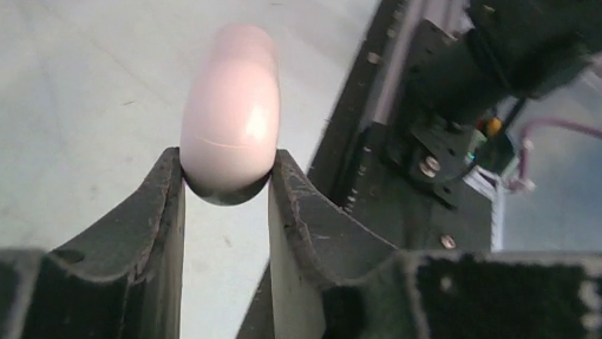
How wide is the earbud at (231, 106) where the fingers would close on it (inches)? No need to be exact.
Maybe 1 inch.
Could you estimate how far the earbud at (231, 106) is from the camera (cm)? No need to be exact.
The depth is 12 centimetres.
